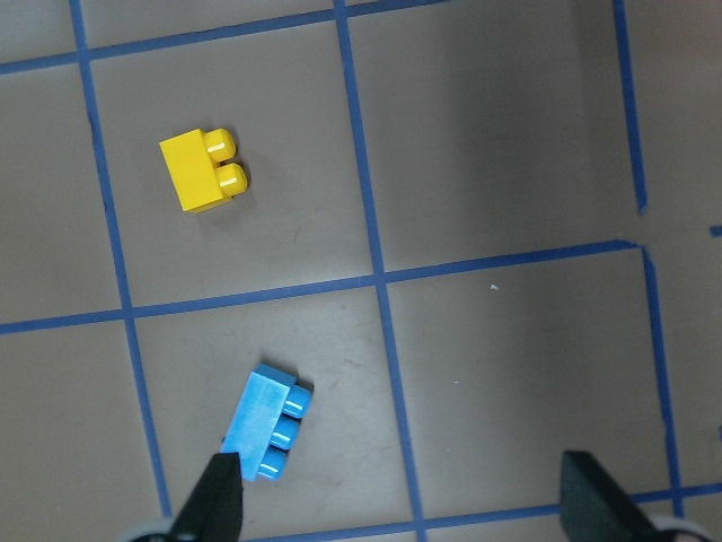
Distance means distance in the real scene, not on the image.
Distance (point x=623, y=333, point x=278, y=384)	312 millimetres
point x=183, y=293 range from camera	485 millimetres
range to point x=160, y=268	483 millimetres
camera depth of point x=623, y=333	469 millimetres
